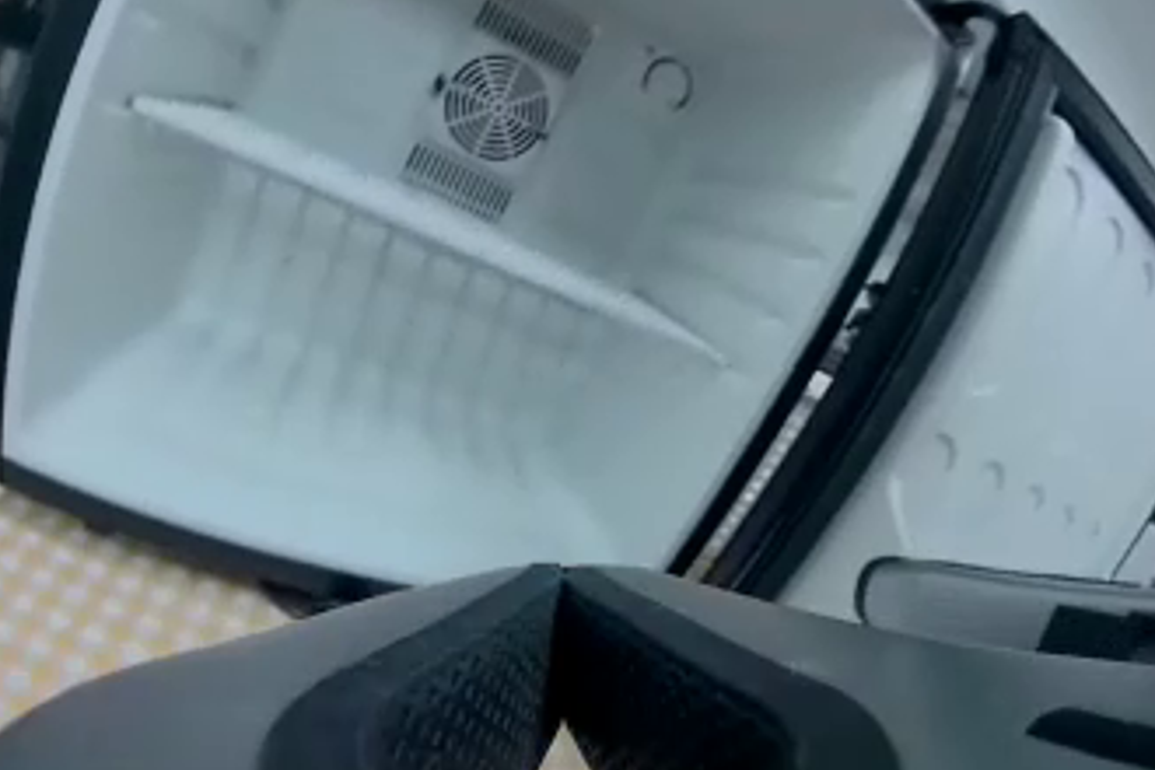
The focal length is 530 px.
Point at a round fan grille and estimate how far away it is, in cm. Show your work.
Pixel: (491, 103)
Edge pixels: (459, 69), (533, 143)
Size in pixels = √((533 - 459)² + (143 - 69)²) = 105 px
Actual size ≈ 8.0 cm
Distance = focal length × actual size / size in pixels = 530 × 8.0 / 105 = 40.4 cm
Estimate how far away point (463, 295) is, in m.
0.440
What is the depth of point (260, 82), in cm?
33.7
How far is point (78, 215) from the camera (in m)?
0.185
